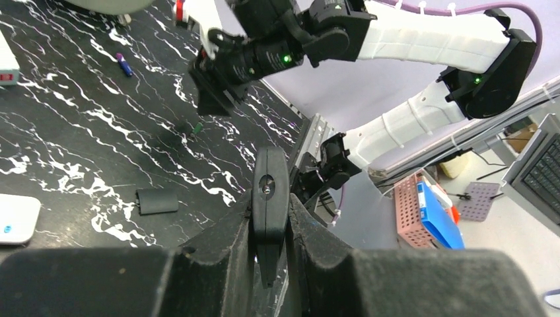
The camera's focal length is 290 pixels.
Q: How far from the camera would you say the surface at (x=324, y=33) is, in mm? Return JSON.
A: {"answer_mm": 332}
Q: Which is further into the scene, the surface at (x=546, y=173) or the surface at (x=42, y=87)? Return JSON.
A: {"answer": "surface at (x=546, y=173)"}
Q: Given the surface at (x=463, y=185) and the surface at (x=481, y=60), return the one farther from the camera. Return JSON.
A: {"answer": "surface at (x=463, y=185)"}
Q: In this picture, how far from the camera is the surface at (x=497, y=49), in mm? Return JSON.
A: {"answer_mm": 356}
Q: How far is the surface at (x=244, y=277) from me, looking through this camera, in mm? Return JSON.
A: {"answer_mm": 76}
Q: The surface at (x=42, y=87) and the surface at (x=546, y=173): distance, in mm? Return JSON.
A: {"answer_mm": 999}
